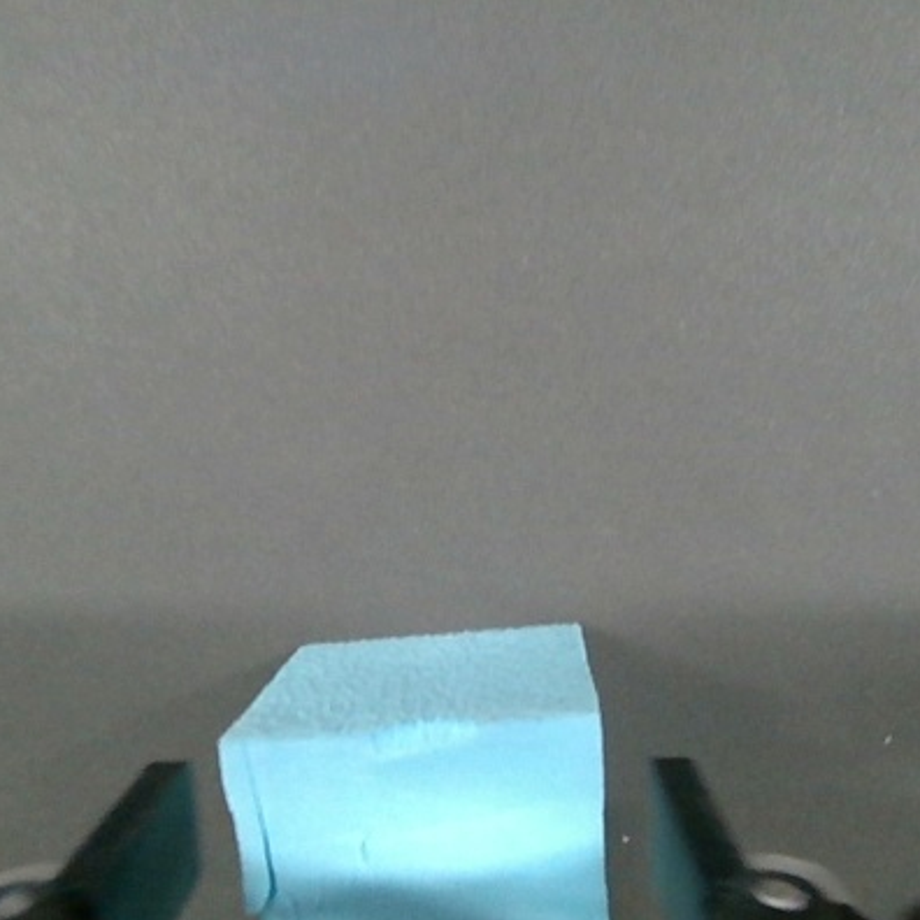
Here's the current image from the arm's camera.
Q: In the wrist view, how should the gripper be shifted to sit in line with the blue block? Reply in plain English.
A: 0 millimeters left and 18 millimeters up in the gripper's own frame.
